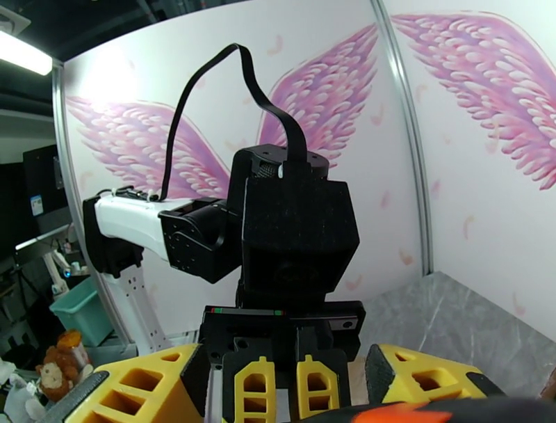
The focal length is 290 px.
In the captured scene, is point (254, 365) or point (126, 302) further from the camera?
point (126, 302)

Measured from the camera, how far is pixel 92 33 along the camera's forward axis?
5.876 feet

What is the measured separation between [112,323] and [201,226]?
29.93 inches

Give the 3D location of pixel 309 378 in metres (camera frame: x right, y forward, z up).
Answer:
(0.012, 0.128, -0.083)

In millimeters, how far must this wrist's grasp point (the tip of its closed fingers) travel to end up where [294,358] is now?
69

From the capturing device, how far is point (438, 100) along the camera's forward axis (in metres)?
0.669

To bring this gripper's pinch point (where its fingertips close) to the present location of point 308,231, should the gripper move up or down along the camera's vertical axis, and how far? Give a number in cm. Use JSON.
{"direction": "up", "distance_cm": 4.2}

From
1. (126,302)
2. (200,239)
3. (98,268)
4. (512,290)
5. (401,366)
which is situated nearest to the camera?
(401,366)

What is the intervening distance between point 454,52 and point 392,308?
2.250 feet

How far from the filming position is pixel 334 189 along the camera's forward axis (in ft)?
0.371

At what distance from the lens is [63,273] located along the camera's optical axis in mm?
1015

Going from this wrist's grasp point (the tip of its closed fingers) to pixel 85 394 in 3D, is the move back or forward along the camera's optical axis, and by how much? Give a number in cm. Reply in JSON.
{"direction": "back", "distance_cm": 4.2}

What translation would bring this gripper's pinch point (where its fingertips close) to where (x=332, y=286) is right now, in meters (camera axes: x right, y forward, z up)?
(0.018, 0.035, 0.016)

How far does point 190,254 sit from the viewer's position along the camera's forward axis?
9.65 inches

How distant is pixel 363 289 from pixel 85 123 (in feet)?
3.233

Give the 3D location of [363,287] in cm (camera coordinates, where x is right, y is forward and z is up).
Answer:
(23.8, 86.4, -23.4)

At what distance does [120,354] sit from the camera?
69.3 cm

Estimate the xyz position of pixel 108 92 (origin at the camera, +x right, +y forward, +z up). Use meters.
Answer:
(-0.512, 0.671, 0.342)

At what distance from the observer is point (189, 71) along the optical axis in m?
0.711

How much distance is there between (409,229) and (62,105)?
1158mm

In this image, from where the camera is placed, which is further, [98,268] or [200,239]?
[98,268]

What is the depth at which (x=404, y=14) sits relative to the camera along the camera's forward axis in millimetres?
659

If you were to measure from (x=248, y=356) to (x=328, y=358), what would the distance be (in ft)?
0.135

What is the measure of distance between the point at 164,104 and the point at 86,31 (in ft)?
7.295

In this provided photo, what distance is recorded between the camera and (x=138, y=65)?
67.6 centimetres

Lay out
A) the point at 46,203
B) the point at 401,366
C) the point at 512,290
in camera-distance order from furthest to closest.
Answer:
the point at 46,203 > the point at 512,290 > the point at 401,366

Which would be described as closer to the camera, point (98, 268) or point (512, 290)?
point (98, 268)
